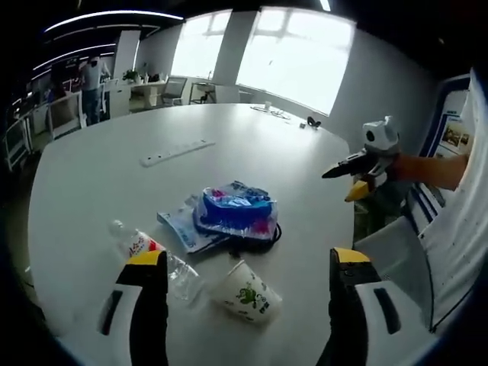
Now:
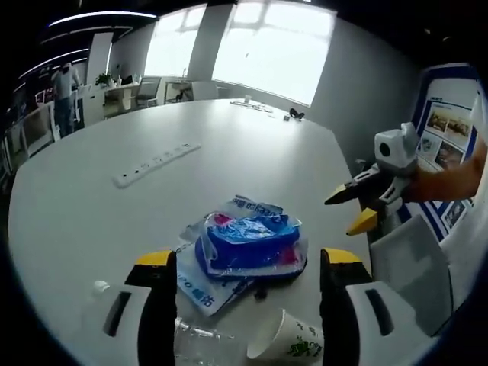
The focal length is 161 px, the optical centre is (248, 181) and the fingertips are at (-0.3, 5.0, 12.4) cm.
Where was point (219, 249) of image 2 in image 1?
[209, 210]
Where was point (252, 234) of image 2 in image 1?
[236, 204]
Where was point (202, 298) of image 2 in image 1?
[188, 241]
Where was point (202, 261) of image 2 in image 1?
[195, 217]
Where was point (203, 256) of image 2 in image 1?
[197, 213]
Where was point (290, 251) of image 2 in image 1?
[264, 222]
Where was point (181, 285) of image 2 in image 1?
[175, 229]
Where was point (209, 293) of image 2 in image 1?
[194, 240]
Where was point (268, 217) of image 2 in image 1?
[254, 197]
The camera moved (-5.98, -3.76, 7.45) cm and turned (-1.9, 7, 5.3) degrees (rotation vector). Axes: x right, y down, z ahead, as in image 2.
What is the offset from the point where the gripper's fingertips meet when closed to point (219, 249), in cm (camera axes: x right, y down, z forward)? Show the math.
In image 1: (209, 210)
Lens distortion: too large to triangulate
Depth by eye ≈ 18.9 cm
Right of the camera ≈ -3.6 cm
Down from the camera ≈ 8.7 cm
From the fingertips = (right, down, depth) − fingertips = (-3.6, 8.7, 18.9) − (-0.3, 5.0, 12.4) = (-3.3, 3.7, 6.5) cm
Between the fingers? no
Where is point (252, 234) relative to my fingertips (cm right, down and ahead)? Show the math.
In image 1: (236, 204)
Lens distortion: small
Without the rotation = (236, 204) rotated by (1.9, -7, -5.3) degrees = (218, 201)
Disparity in x = 218 − 252 = -34 px
Pixels from centre = 218 − 248 = -30 px
Depth = (focal length × move right − pixels from centre × move ahead) / disparity = (161 × (-5.98) − (-30) × 7.45) / (-34) = (-962.78 − (-223.5)) / (-34) = -739.28 / (-34) = 21.7 cm
Right of the camera ≈ 0.6 cm
Down from the camera ≈ 7.4 cm
From the fingertips = (right, down, depth) − fingertips = (0.6, 7.4, 21.7) − (-0.3, 5.0, 12.4) = (0.9, 2.4, 9.3) cm
Between the fingers? no
